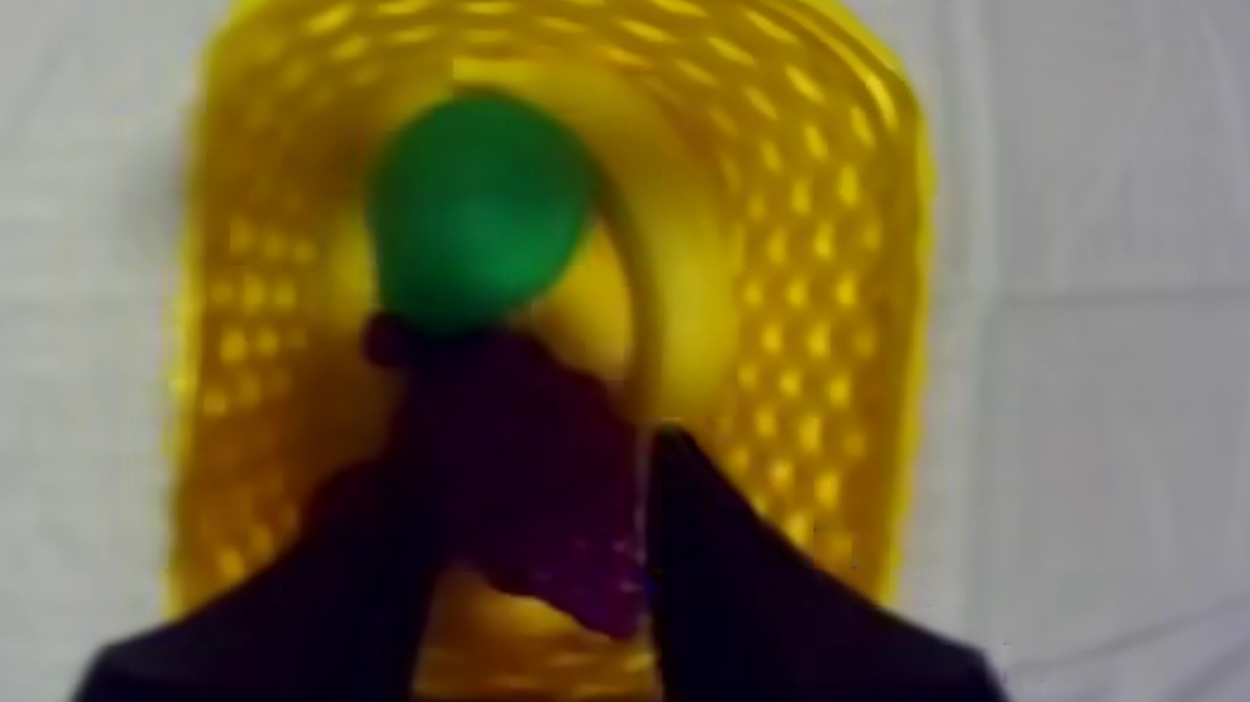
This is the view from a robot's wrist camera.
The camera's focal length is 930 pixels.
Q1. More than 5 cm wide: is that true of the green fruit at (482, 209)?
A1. Yes.

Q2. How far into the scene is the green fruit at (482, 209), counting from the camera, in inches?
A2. Approx. 9.6 in.

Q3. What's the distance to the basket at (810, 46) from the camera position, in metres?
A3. Approx. 0.228 m.

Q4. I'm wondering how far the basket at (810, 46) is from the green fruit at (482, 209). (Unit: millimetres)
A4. Approx. 96 mm.

